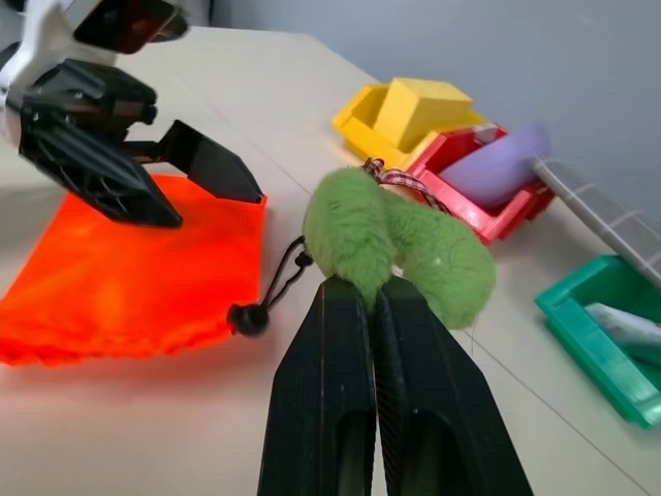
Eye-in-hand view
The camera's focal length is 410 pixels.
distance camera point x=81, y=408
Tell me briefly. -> Point x=81, y=408 sits 8.3 inches from the camera.
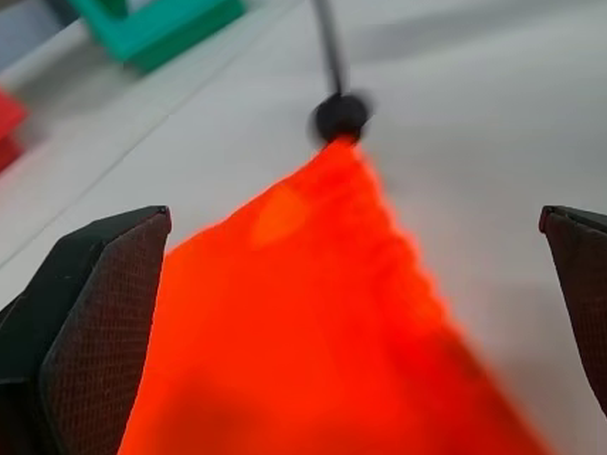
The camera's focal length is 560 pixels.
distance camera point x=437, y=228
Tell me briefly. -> Point x=437, y=228 sits 6.9 inches from the camera.
